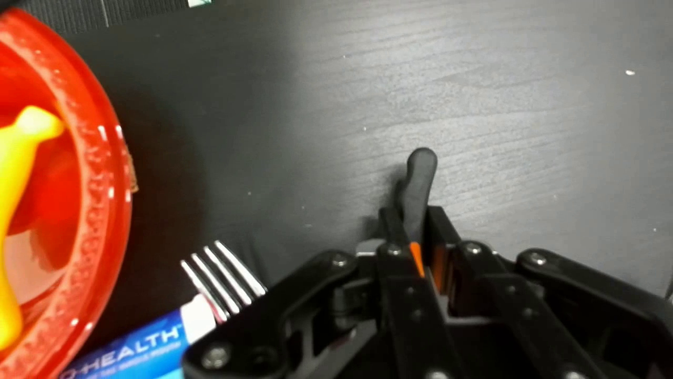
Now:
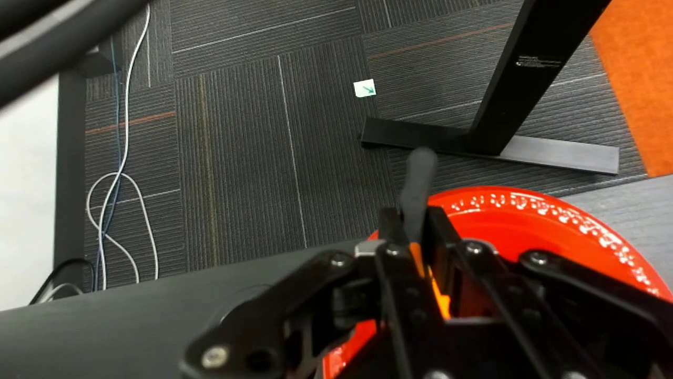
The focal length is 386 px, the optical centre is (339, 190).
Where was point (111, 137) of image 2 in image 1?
out of view
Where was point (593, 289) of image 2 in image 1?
on the gripper
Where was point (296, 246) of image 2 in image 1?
hidden
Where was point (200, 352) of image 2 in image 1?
on the gripper
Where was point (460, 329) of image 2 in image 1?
on the gripper
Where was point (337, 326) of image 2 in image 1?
on the gripper
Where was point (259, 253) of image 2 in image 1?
hidden
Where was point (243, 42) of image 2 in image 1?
out of view
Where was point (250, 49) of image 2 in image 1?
out of view
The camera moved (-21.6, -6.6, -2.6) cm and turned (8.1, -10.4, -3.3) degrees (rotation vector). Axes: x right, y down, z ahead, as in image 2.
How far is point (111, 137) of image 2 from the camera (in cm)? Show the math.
Same point in image 1: out of view, so can't triangulate
Depth ≈ 117.2 cm
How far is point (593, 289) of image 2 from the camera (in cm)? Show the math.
Same point in image 1: it moves with the camera, so can't triangulate
Depth ≈ 10.5 cm
